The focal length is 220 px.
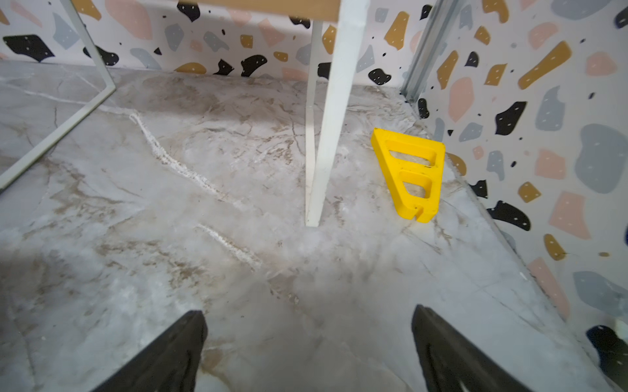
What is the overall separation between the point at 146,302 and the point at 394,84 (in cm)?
51.0

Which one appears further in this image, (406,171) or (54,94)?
(54,94)

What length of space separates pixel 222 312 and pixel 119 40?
0.451 metres

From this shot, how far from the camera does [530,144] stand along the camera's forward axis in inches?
10.31

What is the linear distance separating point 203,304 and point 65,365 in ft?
0.252

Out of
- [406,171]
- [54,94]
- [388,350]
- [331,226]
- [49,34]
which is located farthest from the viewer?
[49,34]

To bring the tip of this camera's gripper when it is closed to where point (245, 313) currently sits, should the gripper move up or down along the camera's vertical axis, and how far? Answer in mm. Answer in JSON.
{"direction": "down", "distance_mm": 28}

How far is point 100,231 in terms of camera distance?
7.12 inches

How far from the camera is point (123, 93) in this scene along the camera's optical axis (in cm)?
30.7

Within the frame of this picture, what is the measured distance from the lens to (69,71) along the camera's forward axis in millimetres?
326

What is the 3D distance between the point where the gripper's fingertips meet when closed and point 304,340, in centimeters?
6.9

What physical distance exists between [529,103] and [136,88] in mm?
520

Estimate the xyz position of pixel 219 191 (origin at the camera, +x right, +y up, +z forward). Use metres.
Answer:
(-0.090, 0.003, 0.220)

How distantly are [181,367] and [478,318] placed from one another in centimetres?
20.1

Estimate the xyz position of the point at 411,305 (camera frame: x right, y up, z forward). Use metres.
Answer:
(0.079, -0.080, 0.171)

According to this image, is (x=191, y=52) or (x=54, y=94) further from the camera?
(x=191, y=52)

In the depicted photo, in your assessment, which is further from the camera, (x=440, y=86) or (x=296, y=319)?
(x=440, y=86)

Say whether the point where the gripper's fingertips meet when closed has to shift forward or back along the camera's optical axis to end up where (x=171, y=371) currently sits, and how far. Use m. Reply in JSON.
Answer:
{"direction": "back", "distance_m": 0.019}

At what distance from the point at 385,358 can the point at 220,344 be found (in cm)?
11.0

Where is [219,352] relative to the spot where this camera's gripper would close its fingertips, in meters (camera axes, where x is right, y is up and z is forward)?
(-0.058, -0.044, 0.046)

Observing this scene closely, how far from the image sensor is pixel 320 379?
5.43 inches

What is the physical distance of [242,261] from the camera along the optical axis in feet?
0.587

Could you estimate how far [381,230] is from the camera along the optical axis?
0.212m

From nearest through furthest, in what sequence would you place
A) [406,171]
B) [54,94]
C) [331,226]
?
[331,226], [406,171], [54,94]

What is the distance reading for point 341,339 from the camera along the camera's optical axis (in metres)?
0.152

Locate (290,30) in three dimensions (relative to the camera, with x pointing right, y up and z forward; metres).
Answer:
(-0.033, 0.262, 0.376)

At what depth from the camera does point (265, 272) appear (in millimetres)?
175
